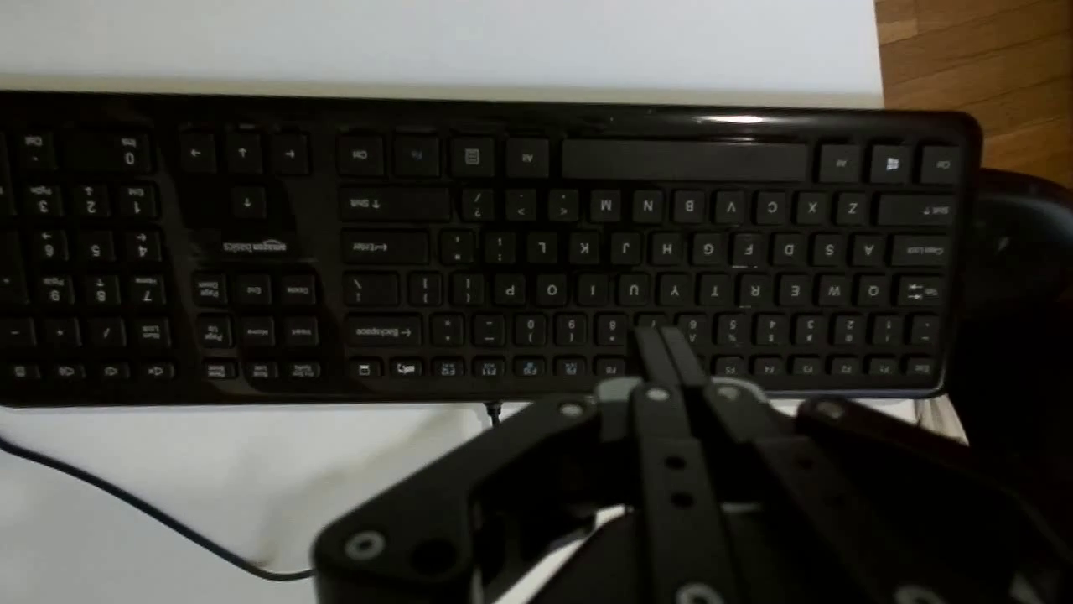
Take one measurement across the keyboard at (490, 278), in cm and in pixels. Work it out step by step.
Physical size ≈ 13.4 cm
Edges: (490, 102), (490, 398)
Apparent size = 398 - 102 = 296 px
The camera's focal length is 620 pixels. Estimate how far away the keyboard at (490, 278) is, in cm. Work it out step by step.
Distance from the camera = focal length * physical size / apparent size = 620 * 13.4 / 296 = 28.1 cm
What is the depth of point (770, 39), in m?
0.277
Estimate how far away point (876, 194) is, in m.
0.282
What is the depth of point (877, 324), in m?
0.292
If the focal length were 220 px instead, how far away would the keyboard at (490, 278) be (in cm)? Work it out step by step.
Distance from the camera = focal length * physical size / apparent size = 220 * 13.4 / 296 = 10.0 cm
